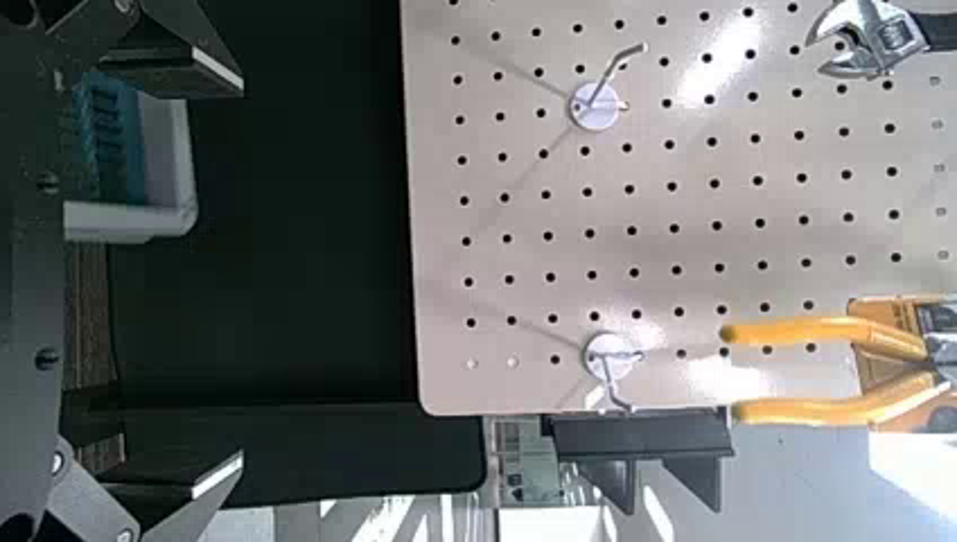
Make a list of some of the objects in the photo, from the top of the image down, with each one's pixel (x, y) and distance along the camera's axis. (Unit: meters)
- white pegboard hook: [596, 105], 0.336 m
- beige pegboard: [662, 175], 0.335 m
- white plastic bin: [172, 204], 0.374 m
- white pegboard hook: [610, 357], 0.336 m

